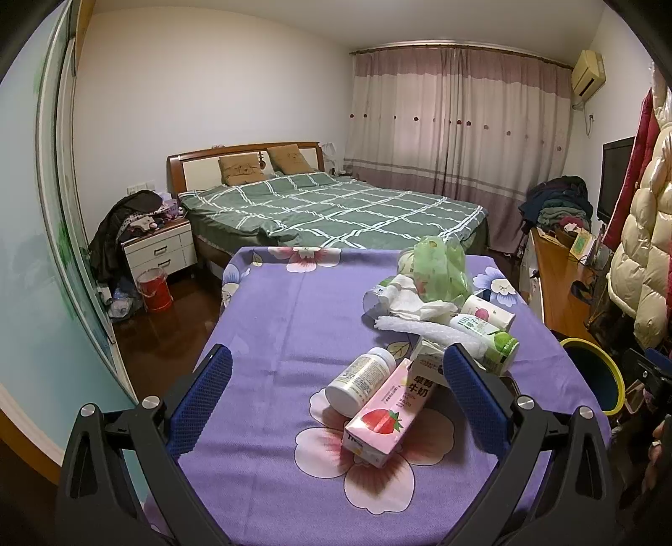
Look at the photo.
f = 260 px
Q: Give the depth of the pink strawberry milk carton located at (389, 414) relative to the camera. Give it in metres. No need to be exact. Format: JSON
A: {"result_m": 0.2}
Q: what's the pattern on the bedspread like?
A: it has pale lines criss-crossing over a green background.
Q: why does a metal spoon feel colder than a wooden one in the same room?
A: metal conducts heat away from your hand faster than wood does, so it feels colder even at the same temperature.
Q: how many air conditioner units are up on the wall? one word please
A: one
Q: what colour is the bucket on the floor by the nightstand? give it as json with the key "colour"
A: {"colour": "red"}
